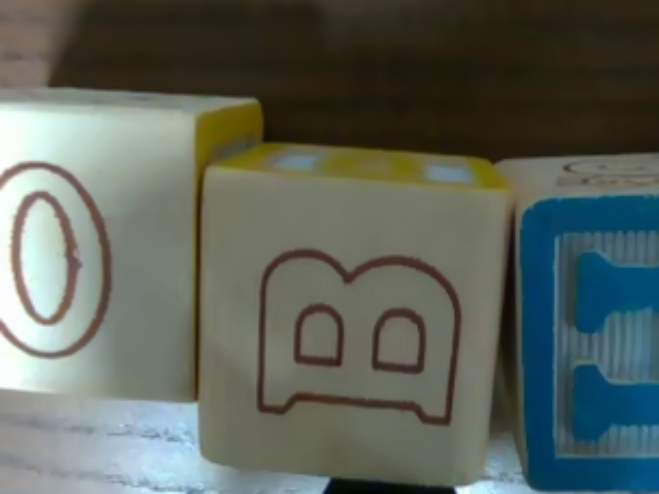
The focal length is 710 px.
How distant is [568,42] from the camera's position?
8.7 centimetres

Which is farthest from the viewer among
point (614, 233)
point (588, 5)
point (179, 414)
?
point (179, 414)

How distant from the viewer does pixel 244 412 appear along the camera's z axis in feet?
0.231

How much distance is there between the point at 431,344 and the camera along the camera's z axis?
0.217 ft

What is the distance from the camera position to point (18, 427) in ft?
0.359

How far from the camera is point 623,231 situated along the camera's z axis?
6.2cm

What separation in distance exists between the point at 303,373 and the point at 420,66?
0.044m

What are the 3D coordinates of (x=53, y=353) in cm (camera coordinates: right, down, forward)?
(-2.7, 1.1, 7.2)

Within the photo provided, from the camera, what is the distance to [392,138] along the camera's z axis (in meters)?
0.092

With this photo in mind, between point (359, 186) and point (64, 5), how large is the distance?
5.5 centimetres

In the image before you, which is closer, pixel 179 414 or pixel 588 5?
pixel 588 5

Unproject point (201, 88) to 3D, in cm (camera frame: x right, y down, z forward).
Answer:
(-1.7, -2.1, 9.4)

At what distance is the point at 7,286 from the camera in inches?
2.79

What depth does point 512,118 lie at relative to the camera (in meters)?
0.090

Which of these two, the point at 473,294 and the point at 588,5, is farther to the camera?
the point at 588,5

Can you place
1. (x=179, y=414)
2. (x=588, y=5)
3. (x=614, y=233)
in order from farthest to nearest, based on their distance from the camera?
1. (x=179, y=414)
2. (x=588, y=5)
3. (x=614, y=233)

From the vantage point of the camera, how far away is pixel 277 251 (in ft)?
0.218

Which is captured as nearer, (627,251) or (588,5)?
(627,251)

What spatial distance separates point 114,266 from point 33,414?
5.2 centimetres

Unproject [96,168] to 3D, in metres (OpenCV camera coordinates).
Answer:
(-0.022, -0.007, 0.067)

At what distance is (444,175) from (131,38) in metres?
0.049

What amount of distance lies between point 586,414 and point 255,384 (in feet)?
0.104
